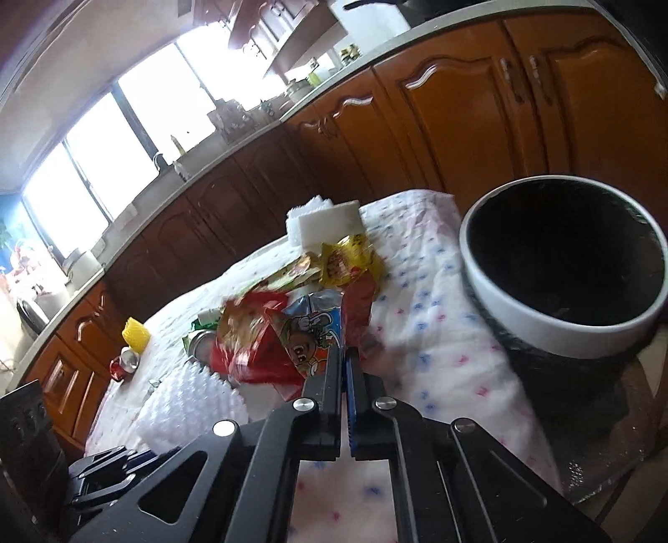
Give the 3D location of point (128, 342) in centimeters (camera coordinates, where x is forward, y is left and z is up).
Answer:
(45.1, 50.4, -13.4)

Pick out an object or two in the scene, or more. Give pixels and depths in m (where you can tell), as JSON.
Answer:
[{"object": "red can", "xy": [123, 364]}, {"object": "white-rimmed bin", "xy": [564, 255]}, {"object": "yellow cup", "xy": [135, 332], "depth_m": 0.471}]

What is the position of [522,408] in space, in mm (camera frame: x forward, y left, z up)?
(108, -106, -70)

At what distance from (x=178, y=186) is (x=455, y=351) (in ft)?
6.501

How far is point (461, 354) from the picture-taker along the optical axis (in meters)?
0.149

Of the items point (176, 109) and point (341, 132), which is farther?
point (176, 109)

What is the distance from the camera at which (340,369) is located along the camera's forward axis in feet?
0.358

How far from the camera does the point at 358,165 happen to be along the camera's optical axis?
3.492ft

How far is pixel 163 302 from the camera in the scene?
4.259 ft

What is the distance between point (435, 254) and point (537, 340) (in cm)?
13.3

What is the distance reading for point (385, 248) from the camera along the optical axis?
0.904 feet

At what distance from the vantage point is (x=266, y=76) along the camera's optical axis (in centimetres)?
151.7

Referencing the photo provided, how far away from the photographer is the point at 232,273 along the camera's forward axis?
482mm

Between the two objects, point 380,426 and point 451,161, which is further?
point 451,161

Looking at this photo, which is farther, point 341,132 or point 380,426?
point 341,132

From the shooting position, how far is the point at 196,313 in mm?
434

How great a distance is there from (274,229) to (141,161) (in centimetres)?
135.7

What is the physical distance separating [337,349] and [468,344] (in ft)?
0.293
